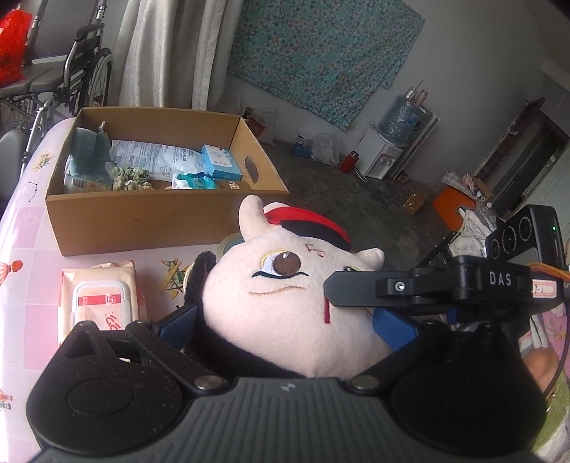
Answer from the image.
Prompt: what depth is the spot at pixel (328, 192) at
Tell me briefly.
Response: The depth is 1.73 m.

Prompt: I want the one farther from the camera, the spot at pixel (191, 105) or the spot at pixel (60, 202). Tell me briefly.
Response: The farther one is the spot at pixel (191, 105).

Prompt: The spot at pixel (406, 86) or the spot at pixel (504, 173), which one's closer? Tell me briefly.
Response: Pretty sure it's the spot at pixel (406, 86).

